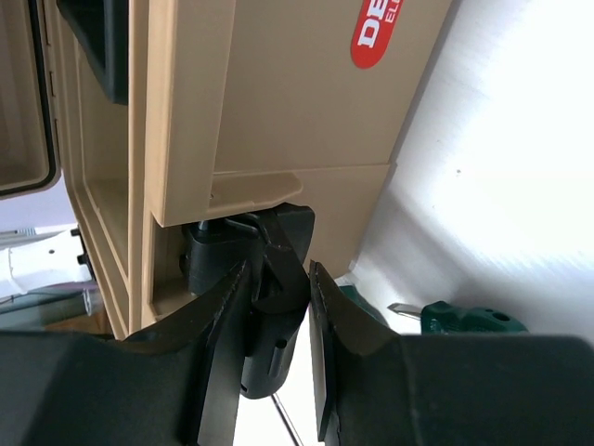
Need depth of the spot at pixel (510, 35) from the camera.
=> 183 millimeters
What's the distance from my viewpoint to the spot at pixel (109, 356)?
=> 40 millimeters
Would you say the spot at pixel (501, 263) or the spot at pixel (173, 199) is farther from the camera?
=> the spot at pixel (501, 263)
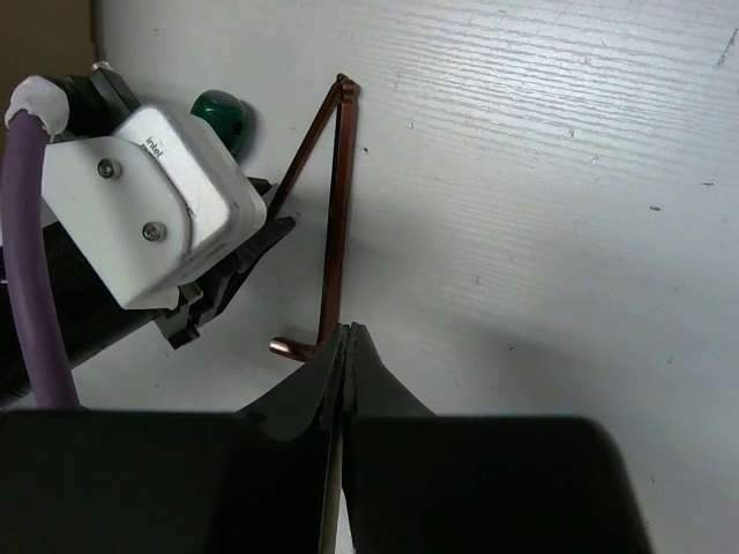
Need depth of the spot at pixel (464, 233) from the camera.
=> 248 millimeters
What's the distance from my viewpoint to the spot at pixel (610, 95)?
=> 206 millimeters
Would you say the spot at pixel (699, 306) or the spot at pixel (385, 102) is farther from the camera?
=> the spot at pixel (385, 102)
